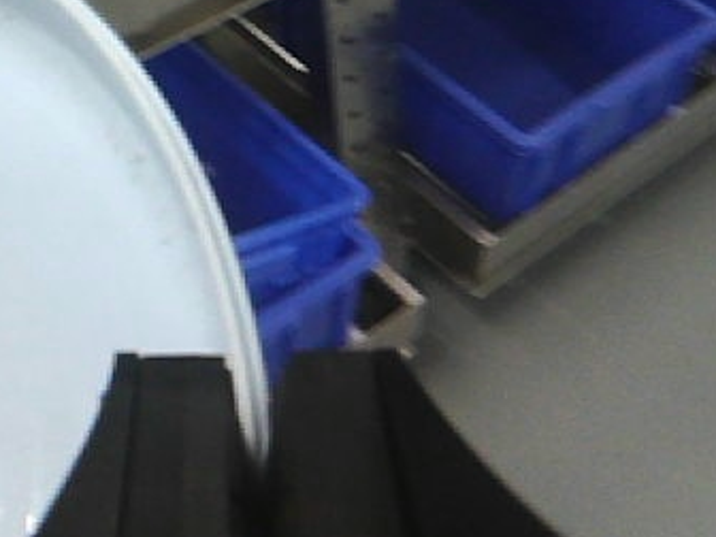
(1) For the point at x=314, y=339 and the point at x=644, y=346, which is farther from the camera? Reply in plain English.
Solution: The point at x=644, y=346, it's more distant.
(2) Roughly how far is the point at x=657, y=503 from the point at x=354, y=77 in the actual scene? Reply in plain English.
Solution: About 21.4 inches, straight-line.
(3) Depth of the point at x=582, y=527 from the viewer? Reply in plain English.
Solution: Close to 45.8 inches.
(4) Is the point at x=657, y=503 more in the foreground than the point at x=676, y=90?
Solution: Yes
(5) Please determine how far apart the point at x=582, y=527 and the point at x=314, y=339 are. Reply in plain English.
Solution: Roughly 13.8 inches in a straight line.
(6) How much distance separates the camera from the point at x=354, y=77? Reply in plain English.
Solution: Roughly 42.2 inches from the viewpoint.
(7) How far back from the lens is the point at x=297, y=508? Reply in plain English.
Solution: 3.7 inches from the camera.
(8) how far apart the point at x=676, y=90 and the point at x=644, y=346
Reply in plain English.
Solution: Looks like 12.8 inches.
